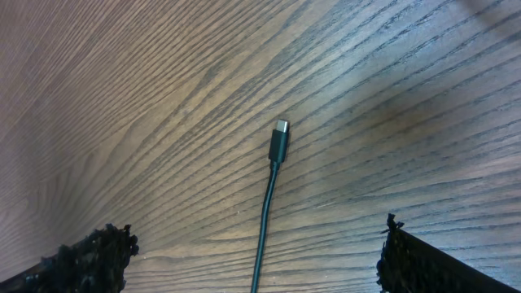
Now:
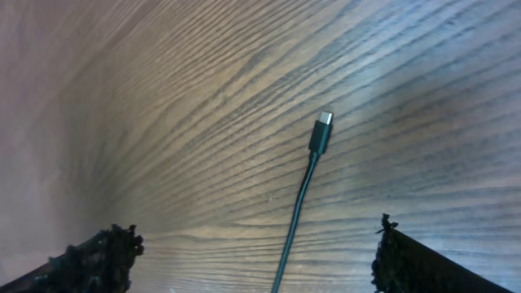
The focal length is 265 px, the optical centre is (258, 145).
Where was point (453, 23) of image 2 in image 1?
[389, 27]
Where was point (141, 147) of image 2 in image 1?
[108, 169]
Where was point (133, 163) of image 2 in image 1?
[101, 186]
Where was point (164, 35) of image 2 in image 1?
[122, 54]
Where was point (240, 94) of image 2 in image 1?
[200, 109]
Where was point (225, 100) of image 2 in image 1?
[187, 115]
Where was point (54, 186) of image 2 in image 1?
[23, 217]
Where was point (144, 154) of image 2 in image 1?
[112, 176]
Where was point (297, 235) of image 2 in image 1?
[267, 246]
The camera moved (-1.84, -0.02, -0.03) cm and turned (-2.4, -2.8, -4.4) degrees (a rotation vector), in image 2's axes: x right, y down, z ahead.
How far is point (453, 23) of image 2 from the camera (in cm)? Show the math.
Match in image 1: (389, 27)
Lens distortion: small
With the camera's turn undone = (389, 27) rotated by (2.4, 2.8, 4.4) degrees = (418, 22)
Disparity in x = 418 - 453 = -35 px
Pixels from centre = 418 - 258 = 160 px
Depth = (focal length * move right - pixels from centre * move ahead) / disparity = (265 * (-1.84) - 160 * (-0.03)) / (-35) = (-487.6 - (-4.8)) / (-35) = -482.8 / (-35) = 13.8 cm
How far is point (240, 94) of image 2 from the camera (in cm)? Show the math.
Match in image 1: (200, 109)
Lens distortion: small
With the camera's turn undone = (200, 109) rotated by (2.4, 2.8, 4.4) degrees = (216, 94)
Disparity in x = 216 - 240 = -24 px
Pixels from centre = 216 - 258 = -42 px
Depth = (focal length * move right - pixels from centre * move ahead) / disparity = (265 * (-1.84) - (-42) * (-0.03)) / (-24) = (-487.6 - 1.26) / (-24) = -488.86 / (-24) = 20.4 cm
